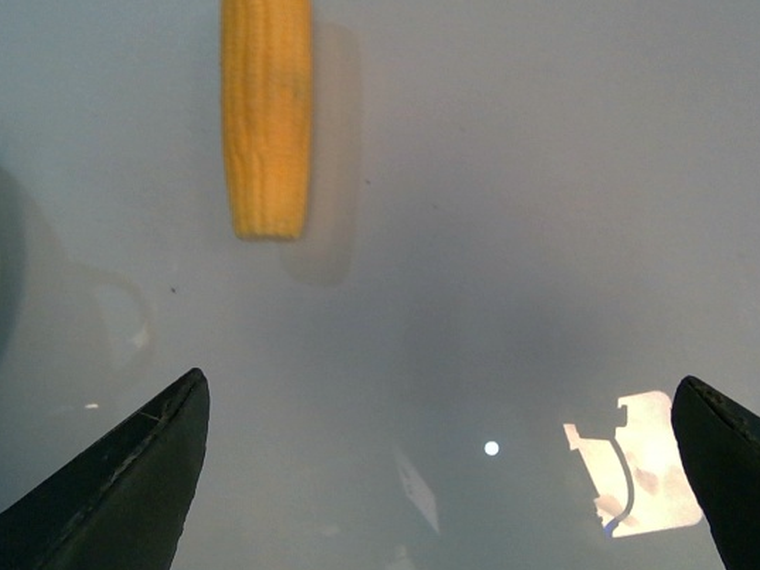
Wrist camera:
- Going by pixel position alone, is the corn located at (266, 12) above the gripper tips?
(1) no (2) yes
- 2
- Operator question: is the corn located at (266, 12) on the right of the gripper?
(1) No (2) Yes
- 1
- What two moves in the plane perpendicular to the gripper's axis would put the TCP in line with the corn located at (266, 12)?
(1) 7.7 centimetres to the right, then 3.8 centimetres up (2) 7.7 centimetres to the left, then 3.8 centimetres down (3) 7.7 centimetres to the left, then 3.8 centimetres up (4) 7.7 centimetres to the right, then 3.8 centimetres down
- 3
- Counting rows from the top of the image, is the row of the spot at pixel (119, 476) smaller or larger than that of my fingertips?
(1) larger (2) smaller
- 1
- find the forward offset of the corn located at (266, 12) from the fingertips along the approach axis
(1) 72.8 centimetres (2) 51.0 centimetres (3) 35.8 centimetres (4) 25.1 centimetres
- 4
